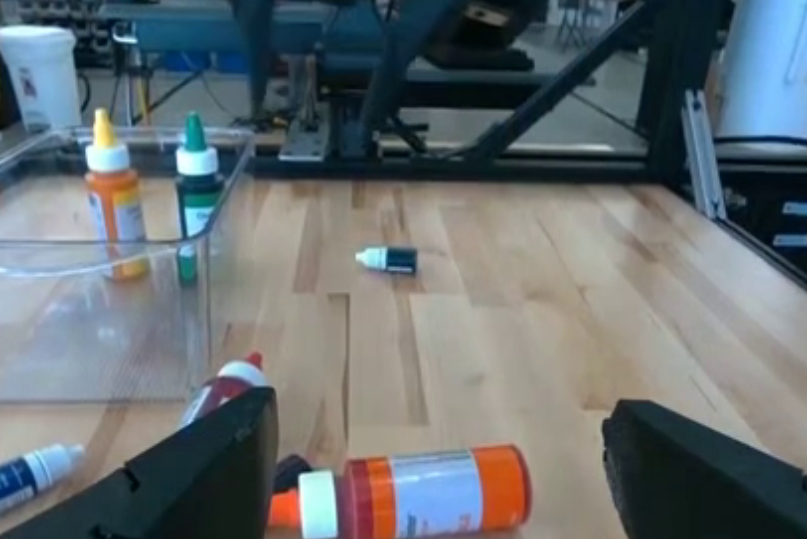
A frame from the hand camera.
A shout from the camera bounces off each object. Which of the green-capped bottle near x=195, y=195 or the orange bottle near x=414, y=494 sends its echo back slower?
the green-capped bottle

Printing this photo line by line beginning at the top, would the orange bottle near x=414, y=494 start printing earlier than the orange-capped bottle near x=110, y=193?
no

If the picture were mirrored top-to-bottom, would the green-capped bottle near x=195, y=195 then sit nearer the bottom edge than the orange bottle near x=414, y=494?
yes

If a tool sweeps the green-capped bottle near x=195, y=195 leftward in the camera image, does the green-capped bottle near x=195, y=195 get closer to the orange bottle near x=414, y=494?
no

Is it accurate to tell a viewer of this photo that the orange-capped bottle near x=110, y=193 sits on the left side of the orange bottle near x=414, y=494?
yes

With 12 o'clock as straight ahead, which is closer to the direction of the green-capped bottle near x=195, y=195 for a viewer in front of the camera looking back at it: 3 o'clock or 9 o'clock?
3 o'clock

